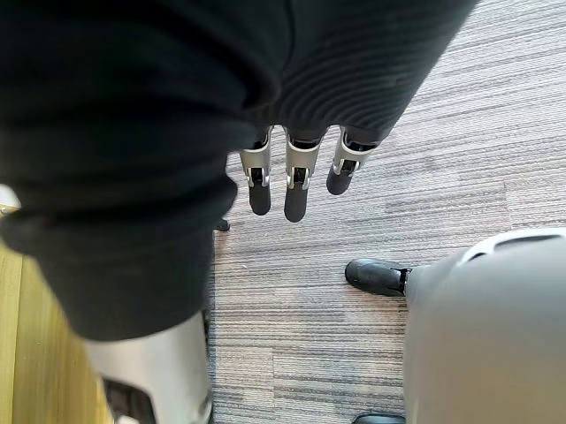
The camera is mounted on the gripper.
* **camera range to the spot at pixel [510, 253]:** 14.5 centimetres
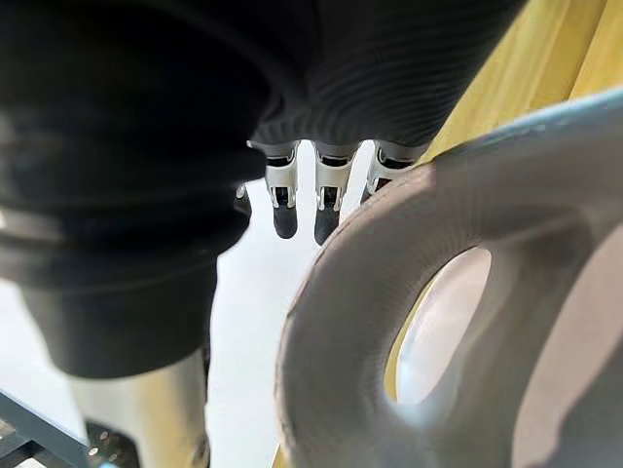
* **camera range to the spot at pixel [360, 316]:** 9.1 centimetres
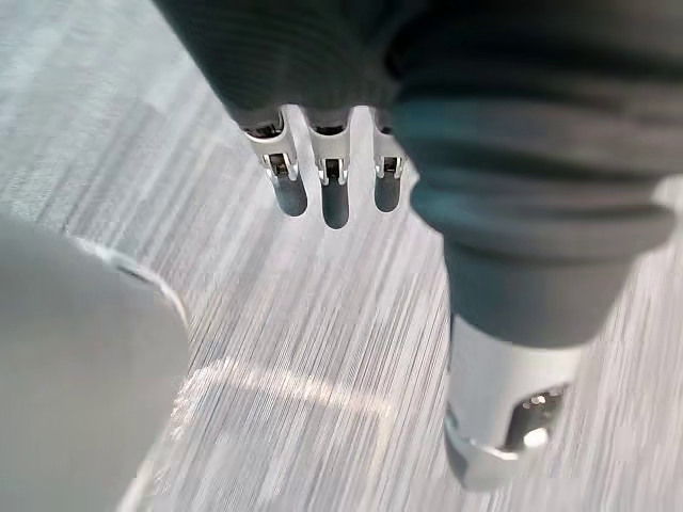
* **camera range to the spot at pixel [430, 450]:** 71.4 centimetres
